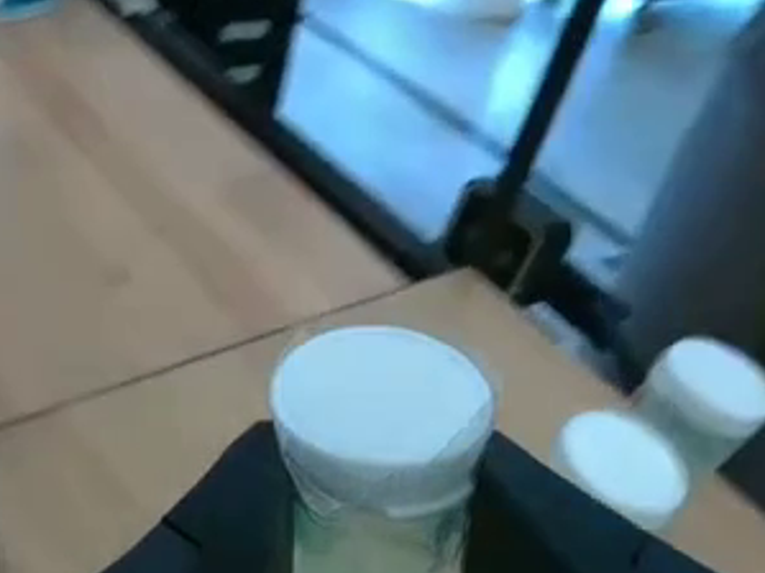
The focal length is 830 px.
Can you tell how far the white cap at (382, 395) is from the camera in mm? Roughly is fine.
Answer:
97
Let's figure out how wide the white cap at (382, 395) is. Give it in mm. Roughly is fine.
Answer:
25
